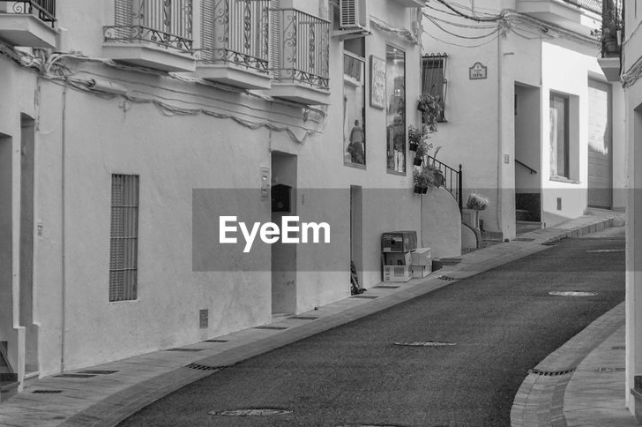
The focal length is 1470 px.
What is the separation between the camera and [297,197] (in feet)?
80.5

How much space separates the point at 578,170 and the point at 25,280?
79.6 ft

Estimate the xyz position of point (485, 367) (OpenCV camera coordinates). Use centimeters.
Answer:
(186, 174, 1656)

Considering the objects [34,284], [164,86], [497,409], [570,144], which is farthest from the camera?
[570,144]

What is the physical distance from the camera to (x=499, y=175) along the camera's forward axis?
34.3 m

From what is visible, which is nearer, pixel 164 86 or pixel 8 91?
pixel 8 91

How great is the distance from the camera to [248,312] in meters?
22.4

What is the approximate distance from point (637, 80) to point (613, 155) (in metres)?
28.1

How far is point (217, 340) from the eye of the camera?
20.9 m

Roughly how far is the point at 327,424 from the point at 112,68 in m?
7.01

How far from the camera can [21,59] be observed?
1547 centimetres

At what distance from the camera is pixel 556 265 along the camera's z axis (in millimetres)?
28453

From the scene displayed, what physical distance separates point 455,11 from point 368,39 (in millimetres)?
7309

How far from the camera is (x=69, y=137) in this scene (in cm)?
1716

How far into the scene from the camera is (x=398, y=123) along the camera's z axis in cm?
2985

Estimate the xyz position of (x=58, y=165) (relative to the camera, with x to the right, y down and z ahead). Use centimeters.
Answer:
(-299, -55, 1686)

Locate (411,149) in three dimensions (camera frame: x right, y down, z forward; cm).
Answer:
(191, -135, 3094)

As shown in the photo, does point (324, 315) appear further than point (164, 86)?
Yes

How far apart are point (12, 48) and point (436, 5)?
68.7 feet

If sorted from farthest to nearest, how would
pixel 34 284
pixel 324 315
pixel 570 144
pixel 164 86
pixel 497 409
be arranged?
pixel 570 144
pixel 324 315
pixel 164 86
pixel 34 284
pixel 497 409

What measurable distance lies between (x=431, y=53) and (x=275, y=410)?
22594 mm

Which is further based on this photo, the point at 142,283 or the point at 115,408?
the point at 142,283

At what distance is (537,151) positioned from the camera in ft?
118
